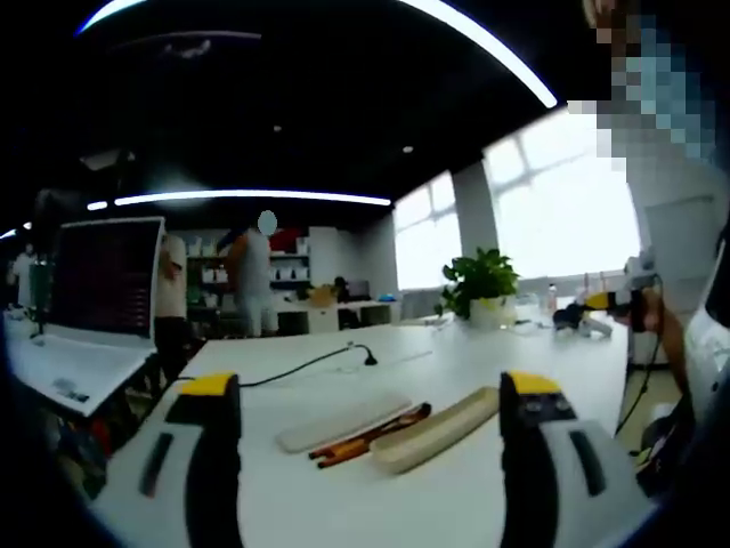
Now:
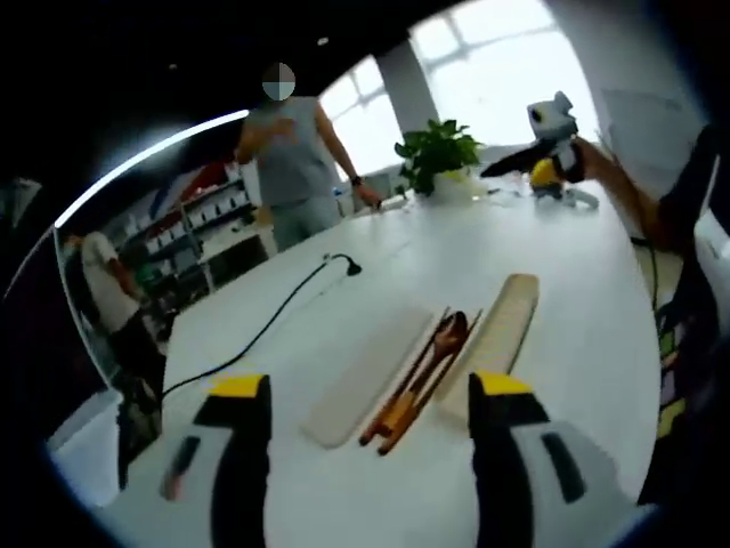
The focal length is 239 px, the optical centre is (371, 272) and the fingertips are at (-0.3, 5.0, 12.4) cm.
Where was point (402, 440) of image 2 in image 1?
[340, 464]
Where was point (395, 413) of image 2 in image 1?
[345, 447]
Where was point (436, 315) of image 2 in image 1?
[413, 403]
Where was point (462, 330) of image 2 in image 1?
[424, 415]
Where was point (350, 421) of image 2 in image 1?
[312, 444]
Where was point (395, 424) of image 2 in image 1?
[341, 453]
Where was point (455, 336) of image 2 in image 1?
[416, 417]
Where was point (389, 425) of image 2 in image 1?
[336, 452]
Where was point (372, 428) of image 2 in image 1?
[322, 450]
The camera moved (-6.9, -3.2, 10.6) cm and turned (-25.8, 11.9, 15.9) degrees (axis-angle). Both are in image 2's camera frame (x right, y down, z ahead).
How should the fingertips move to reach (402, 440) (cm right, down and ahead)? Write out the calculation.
In image 1: (340, 464)
Lens distortion: too large to triangulate
Depth: about 18.1 cm
Right of the camera: about 2.9 cm
Down from the camera: about 15.6 cm
From the fingertips = (right, down, depth) - fingertips = (2.9, 15.6, 18.1) - (-0.3, 5.0, 12.4) = (3.2, 10.6, 5.7) cm
Would closing now pinch that exact spot? no
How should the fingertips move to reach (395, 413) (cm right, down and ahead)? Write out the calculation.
In image 1: (345, 447)
Lens distortion: too large to triangulate
Depth: about 20.5 cm
Right of the camera: about 2.3 cm
Down from the camera: about 14.0 cm
From the fingertips = (right, down, depth) - fingertips = (2.3, 14.0, 20.5) - (-0.3, 5.0, 12.4) = (2.6, 9.0, 8.1) cm
Would closing now pinch that exact spot? no
